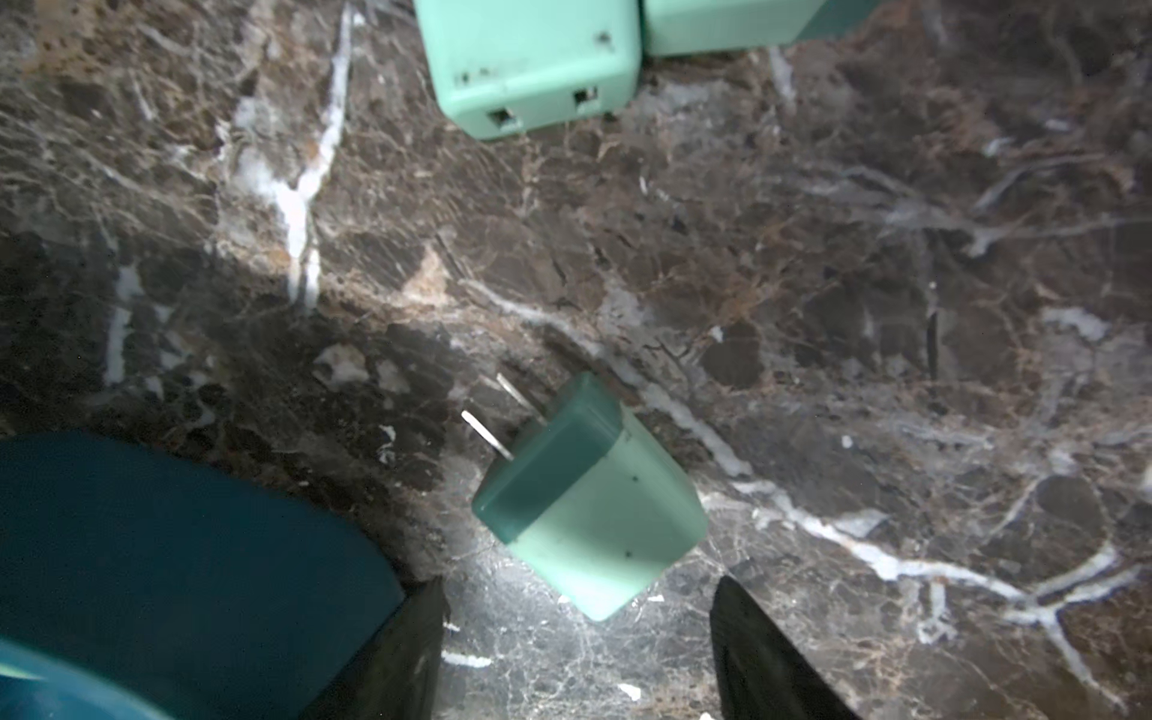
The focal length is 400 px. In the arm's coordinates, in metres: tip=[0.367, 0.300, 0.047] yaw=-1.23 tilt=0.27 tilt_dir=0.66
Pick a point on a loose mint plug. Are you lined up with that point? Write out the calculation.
Loose mint plug: pixel (591, 497)
Spot straight below the gripper: (574, 580)
Offset right in the picture ≈ 0.005 m
Offset up in the picture ≈ 0.022 m
Picture right, in the arm's axes = (cos(yaw), sin(yaw)) = (cos(-1.23), sin(-1.23)) = (0.334, -0.942)
Picture up, in the arm's axes = (-sin(yaw), cos(yaw)) = (0.942, 0.334)
Move = offset right × picture right + offset up × picture up = 0.005 × (0.334, -0.942) + 0.022 × (0.942, 0.334) = (0.022, 0.003) m
New position = tip + move = (0.367, 0.300) + (0.022, 0.003) = (0.389, 0.303) m
Distance to move = √(0.022² + 0.003²) = 0.022 m
Lined up (within 0.02 m)? 0.022 ≥ 0.02, so no
